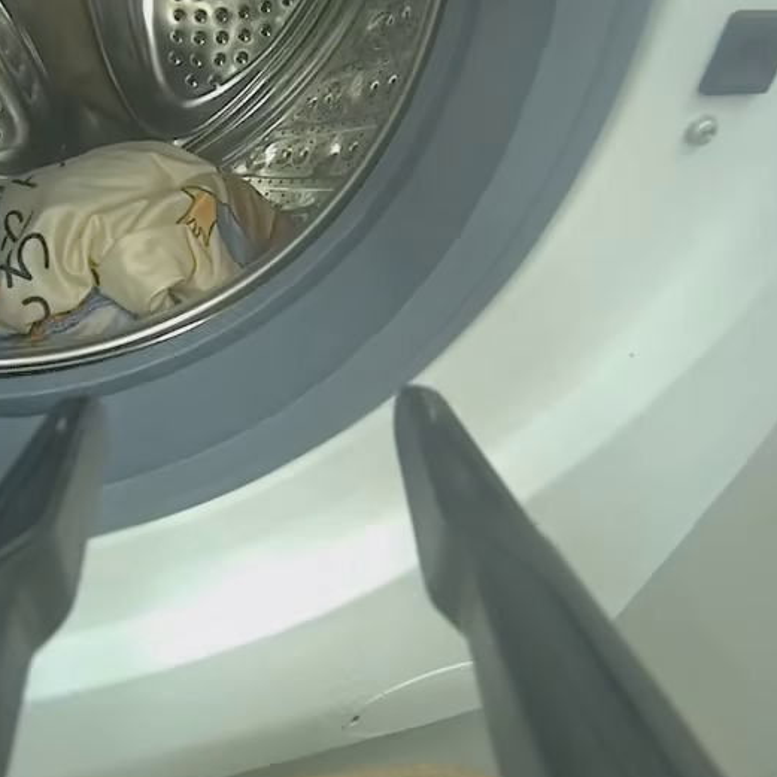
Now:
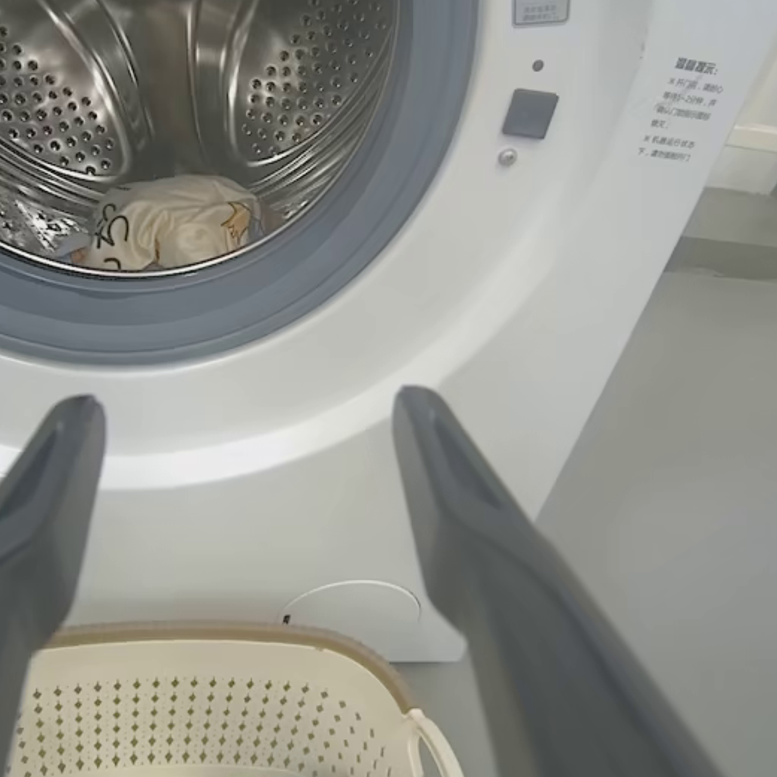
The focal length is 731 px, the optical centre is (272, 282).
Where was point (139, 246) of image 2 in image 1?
[68, 274]
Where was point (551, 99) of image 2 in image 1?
out of view
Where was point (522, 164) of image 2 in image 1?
[723, 137]
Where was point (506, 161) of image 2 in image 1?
[699, 137]
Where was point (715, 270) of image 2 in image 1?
hidden
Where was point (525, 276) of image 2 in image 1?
[707, 306]
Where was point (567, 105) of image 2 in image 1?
out of view
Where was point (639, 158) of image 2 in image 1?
out of view
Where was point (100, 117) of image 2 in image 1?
out of view
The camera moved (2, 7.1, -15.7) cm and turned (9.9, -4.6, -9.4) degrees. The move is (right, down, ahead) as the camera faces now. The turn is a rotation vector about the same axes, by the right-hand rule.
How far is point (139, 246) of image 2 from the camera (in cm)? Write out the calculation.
Same point in image 1: (68, 274)
Lens distortion: small
Without the rotation = (68, 274) rotated by (-9.9, 4.6, 9.4) degrees = (122, 371)
Parallax in y = 371 − 246 = 125 px
Pixels from centre = 371 − 282 = 89 px
Depth = (focal length × move down − pixels from centre × move ahead) ÷ parallax = (731 × 7.1 − 89 × (-15.7)) ÷ 125 = (5190.1 − (-1397.3)) ÷ 125 = 6587.4 ÷ 125 = 52.7 cm
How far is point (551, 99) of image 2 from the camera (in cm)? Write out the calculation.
Same point in image 1: out of view, so can't triangulate
Depth by eye ≈ 32.5 cm
